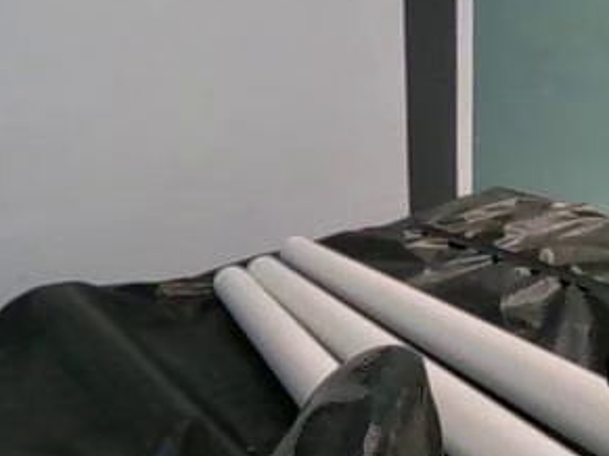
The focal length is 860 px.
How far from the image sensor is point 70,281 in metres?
0.565

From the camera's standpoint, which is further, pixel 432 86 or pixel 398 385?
pixel 432 86

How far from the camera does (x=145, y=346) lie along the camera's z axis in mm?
502

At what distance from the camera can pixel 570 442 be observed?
36.0cm

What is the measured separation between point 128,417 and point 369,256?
0.251m

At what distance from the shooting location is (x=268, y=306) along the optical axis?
0.517 m

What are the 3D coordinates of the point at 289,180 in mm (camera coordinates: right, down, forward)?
(-9, -36, 666)

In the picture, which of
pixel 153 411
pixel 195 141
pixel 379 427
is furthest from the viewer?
pixel 195 141

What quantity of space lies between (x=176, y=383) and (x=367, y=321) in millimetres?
108

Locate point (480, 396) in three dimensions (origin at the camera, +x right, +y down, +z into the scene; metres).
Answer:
(0.081, 0.078, 0.384)

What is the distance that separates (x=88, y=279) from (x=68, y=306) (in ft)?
0.129

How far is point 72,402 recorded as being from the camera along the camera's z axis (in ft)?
1.469

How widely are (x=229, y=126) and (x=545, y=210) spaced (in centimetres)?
27.1

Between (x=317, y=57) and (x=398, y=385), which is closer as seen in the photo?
(x=398, y=385)

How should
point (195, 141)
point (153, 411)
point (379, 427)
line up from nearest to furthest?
point (379, 427), point (153, 411), point (195, 141)

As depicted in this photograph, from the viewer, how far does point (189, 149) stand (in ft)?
1.995

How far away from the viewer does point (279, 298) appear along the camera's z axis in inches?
20.92

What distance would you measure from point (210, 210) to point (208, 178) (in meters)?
0.022

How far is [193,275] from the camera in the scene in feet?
2.045

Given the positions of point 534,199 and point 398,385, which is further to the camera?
point 534,199

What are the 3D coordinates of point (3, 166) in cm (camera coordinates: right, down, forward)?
(-17.1, -3.5, 53.4)

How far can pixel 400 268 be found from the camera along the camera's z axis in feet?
1.976

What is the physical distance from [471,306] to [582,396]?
6.69 inches
